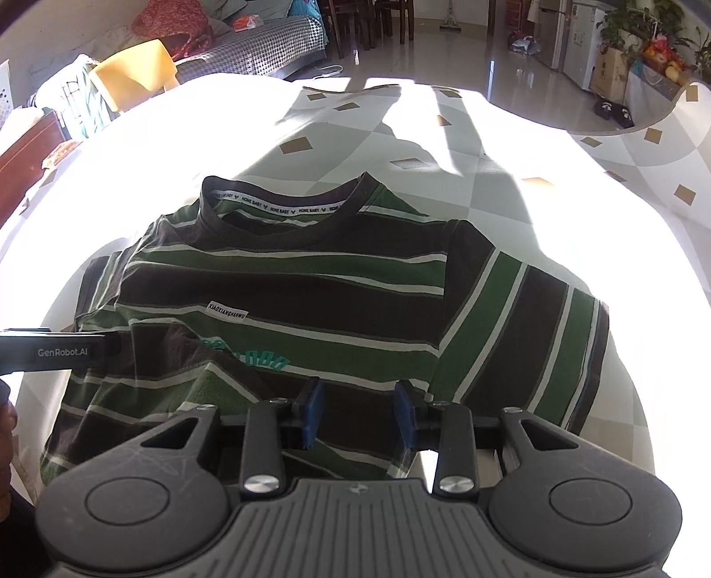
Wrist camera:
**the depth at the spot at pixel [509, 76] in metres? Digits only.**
1.753

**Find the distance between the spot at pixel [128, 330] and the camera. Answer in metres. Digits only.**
0.247

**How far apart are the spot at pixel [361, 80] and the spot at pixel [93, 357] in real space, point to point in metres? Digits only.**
1.760

